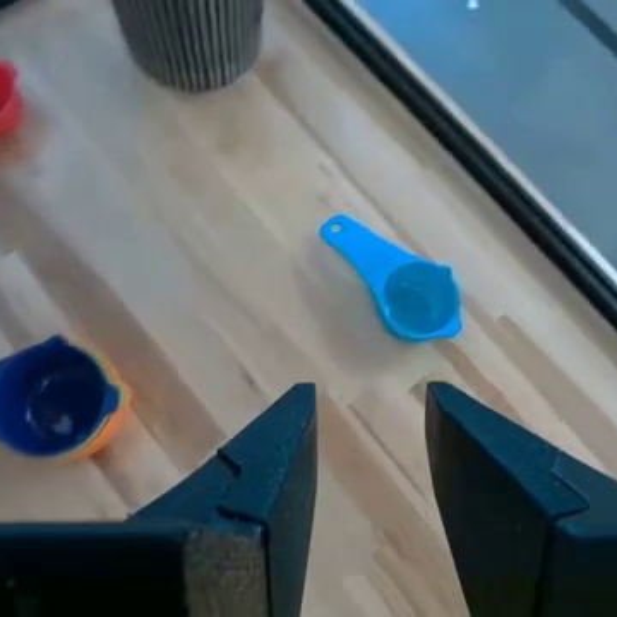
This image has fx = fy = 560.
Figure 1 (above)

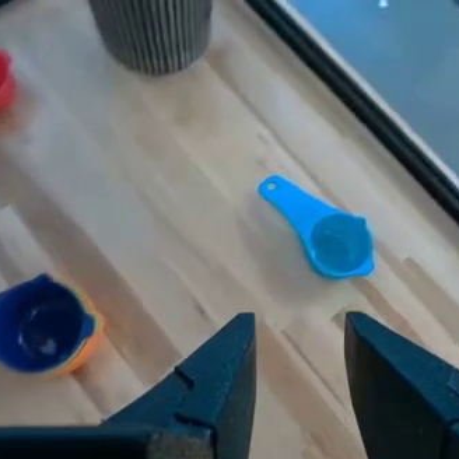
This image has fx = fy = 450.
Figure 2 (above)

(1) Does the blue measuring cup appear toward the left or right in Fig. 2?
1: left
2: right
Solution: 2: right
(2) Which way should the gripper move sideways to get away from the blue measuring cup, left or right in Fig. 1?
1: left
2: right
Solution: 1: left
